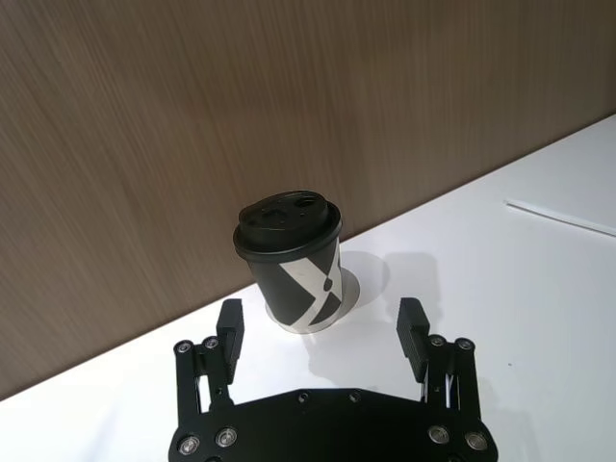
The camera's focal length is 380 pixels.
What is the range offset of pixel <452, 71> behind pixel <26, 244>?
=> 11.4 cm
Which is more close to camera, pixel <428, 98> or pixel <209, 361>?
=> pixel <209, 361>
From where this photo was taken, how far away is pixel <579, 41>?
=> 48.5 cm
For this photo, is pixel <135, 99> or pixel <369, 99> closer to the camera?
=> pixel <135, 99>
